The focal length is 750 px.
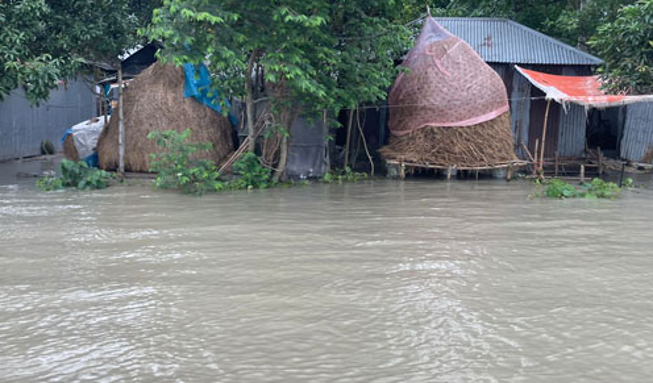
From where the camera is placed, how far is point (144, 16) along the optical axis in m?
17.2

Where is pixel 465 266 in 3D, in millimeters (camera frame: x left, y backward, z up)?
(-1012, -5566, -547)

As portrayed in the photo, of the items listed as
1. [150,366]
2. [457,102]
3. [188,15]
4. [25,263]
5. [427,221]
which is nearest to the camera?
[150,366]

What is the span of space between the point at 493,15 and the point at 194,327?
606 inches

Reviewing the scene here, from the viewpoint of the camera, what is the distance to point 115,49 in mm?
14074

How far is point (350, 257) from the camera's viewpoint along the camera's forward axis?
19.3 ft

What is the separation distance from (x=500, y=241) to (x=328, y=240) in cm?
152

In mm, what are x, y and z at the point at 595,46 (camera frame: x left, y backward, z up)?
(-4377, -12445, 2360)

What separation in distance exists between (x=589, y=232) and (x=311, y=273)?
3332 millimetres

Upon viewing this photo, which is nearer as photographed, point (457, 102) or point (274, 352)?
point (274, 352)

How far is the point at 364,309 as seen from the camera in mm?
4298

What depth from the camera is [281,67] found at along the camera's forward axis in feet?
33.7

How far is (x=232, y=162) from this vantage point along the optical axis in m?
12.0

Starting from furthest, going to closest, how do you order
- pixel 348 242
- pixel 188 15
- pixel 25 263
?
pixel 188 15, pixel 348 242, pixel 25 263

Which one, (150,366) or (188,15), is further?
(188,15)

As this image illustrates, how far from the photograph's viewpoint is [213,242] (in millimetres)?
6492

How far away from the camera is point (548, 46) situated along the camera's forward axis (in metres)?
15.4

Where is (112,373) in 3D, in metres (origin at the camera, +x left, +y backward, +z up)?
(0.92, -3.22, -0.78)

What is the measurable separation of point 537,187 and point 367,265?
23.3ft

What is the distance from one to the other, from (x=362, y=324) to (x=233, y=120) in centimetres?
960

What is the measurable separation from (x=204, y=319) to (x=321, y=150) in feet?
30.2

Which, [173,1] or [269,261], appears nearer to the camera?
[269,261]

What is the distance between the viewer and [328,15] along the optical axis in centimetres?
1121
